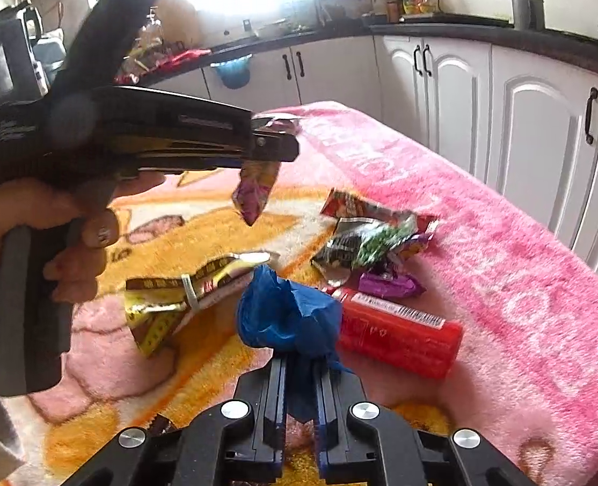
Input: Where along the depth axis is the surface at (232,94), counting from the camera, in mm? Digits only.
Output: 1402
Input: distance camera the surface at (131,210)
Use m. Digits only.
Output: 0.43
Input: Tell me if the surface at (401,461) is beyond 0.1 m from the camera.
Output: no
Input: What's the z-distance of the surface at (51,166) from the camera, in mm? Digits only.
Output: 97
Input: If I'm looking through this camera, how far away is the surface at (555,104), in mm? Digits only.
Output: 547
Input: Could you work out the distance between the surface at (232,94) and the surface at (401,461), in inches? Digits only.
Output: 62
